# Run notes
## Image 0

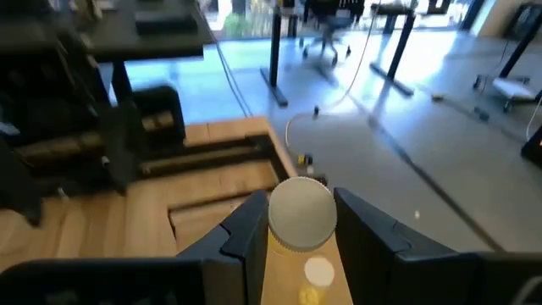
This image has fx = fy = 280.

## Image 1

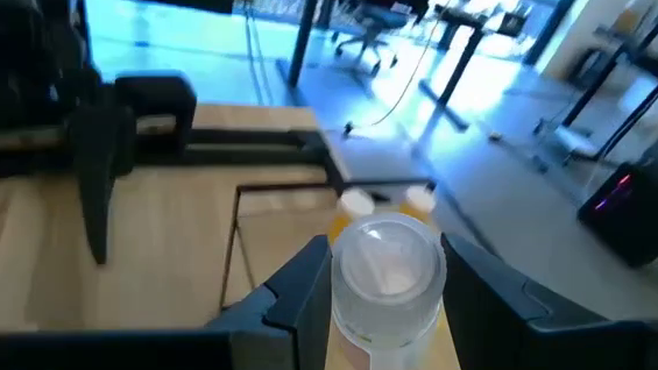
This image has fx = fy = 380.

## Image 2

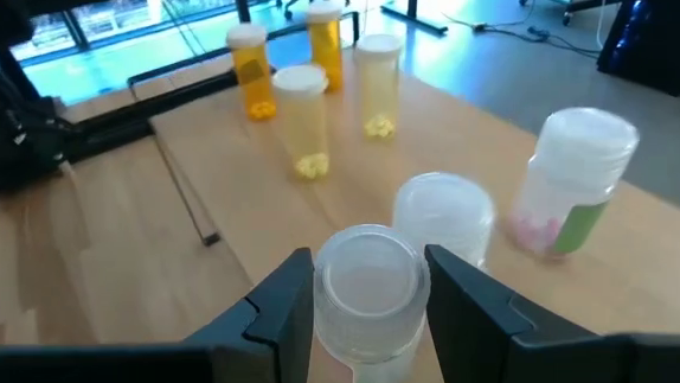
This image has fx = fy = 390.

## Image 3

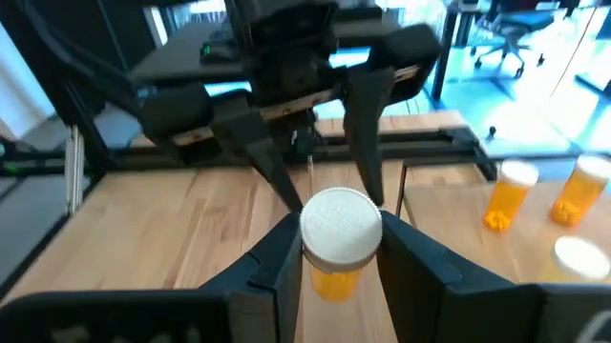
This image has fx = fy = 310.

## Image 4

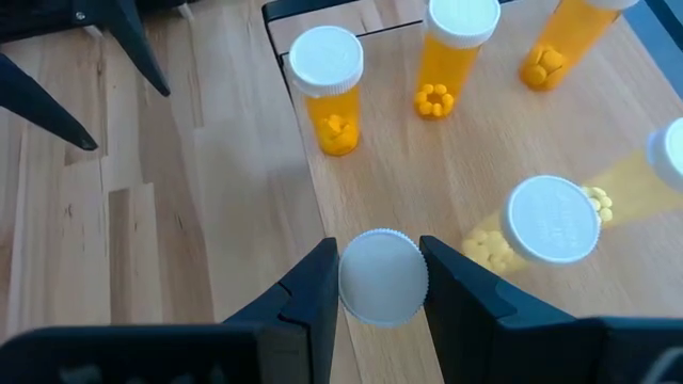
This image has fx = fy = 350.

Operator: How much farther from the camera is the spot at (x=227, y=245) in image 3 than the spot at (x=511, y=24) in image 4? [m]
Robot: 0.27 meters.
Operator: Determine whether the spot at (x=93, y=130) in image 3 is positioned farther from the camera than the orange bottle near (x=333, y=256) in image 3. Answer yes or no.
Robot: Yes.
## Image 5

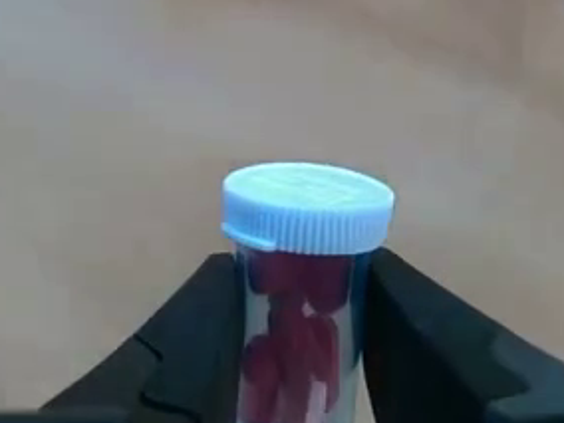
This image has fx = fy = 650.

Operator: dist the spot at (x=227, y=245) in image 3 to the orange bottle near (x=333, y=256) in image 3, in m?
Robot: 0.40 meters.
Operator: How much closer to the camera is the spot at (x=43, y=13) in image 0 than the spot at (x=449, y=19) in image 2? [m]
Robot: 2.78 meters.
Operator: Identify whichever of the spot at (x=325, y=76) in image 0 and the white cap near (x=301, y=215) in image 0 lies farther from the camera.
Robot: The spot at (x=325, y=76) in image 0.
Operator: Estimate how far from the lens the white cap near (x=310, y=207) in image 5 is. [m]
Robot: 0.09 meters.
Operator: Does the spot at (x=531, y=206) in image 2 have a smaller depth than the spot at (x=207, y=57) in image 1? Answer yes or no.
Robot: Yes.
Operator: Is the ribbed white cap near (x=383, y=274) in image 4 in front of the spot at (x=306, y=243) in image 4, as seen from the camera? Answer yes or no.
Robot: Yes.
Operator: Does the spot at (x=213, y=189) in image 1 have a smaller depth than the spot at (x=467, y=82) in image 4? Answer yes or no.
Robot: No.
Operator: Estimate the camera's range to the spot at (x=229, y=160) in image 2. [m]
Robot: 0.25 meters.
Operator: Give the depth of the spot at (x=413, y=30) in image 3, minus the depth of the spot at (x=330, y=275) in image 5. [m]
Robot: 0.11 meters.
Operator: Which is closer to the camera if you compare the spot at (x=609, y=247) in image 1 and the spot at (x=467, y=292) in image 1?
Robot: The spot at (x=467, y=292) in image 1.
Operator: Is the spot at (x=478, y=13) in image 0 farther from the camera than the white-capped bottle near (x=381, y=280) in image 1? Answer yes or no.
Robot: Yes.
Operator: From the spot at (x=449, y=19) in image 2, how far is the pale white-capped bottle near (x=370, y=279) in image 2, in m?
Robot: 3.31 meters.
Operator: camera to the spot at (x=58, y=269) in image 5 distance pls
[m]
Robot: 0.15 meters.
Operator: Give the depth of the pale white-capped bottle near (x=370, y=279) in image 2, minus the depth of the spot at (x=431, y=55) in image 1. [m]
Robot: -3.87 meters.
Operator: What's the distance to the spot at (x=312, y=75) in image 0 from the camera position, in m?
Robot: 3.02 meters.
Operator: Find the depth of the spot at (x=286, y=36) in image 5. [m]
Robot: 0.15 meters.
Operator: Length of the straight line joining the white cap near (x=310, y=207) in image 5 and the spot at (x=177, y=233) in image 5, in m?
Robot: 0.07 meters.
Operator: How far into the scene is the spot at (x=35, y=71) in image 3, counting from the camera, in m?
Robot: 0.49 meters.
